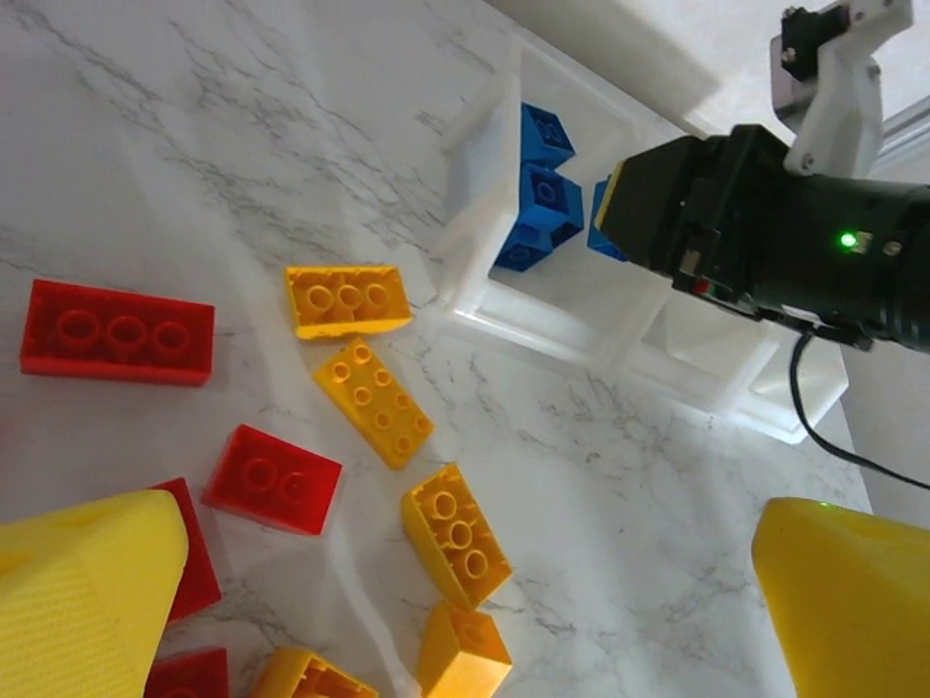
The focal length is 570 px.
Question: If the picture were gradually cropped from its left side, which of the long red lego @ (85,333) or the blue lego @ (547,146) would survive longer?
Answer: The blue lego.

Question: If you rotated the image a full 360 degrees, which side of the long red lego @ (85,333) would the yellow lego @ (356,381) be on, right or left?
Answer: Right.

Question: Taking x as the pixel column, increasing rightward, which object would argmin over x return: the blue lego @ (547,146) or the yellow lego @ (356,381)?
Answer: The yellow lego.

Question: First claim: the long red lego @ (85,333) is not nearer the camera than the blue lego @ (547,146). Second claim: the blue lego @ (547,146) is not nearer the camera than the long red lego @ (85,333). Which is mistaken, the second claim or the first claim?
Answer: The first claim.

